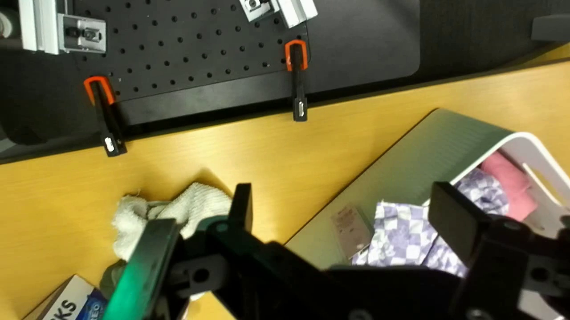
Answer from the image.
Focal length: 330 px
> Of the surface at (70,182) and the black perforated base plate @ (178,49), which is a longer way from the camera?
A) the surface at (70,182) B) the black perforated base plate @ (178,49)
A)
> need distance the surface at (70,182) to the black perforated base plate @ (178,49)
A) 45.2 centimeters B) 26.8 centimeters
B)
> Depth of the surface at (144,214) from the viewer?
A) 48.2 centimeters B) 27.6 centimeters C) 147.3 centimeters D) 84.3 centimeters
A)
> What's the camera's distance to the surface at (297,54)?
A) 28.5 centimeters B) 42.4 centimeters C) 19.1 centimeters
B)
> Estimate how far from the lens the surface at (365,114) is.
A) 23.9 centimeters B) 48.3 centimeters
B)
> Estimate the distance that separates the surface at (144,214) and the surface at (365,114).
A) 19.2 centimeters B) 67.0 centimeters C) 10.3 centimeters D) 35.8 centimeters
D)
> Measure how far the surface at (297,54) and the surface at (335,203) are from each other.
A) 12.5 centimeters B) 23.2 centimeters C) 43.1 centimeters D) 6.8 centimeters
B)
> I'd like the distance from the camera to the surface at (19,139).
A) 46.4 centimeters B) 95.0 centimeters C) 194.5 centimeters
A)
